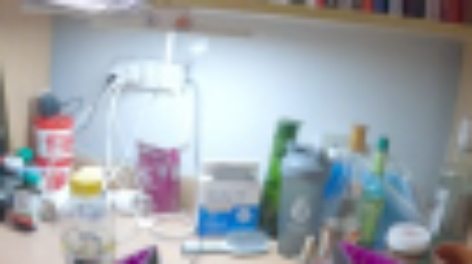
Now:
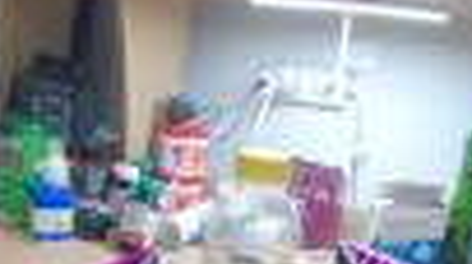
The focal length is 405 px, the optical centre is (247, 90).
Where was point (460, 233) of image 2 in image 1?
[275, 201]
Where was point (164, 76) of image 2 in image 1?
[34, 76]
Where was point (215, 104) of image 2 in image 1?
[75, 97]
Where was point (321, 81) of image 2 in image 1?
[162, 71]
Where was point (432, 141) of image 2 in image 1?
[260, 118]
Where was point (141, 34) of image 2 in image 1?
[12, 46]
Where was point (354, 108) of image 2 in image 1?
[192, 93]
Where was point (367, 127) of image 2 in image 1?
[204, 107]
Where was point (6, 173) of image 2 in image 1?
out of view
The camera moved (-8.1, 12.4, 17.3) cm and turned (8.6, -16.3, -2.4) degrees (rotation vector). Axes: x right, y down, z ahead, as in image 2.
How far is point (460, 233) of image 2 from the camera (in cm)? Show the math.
Same point in image 1: (275, 201)
Lens distortion: too large to triangulate
Estimated depth ~ 57.0 cm
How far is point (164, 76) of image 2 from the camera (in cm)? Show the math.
Same point in image 1: (34, 76)
Lens distortion: too large to triangulate
Estimated depth ~ 82.6 cm
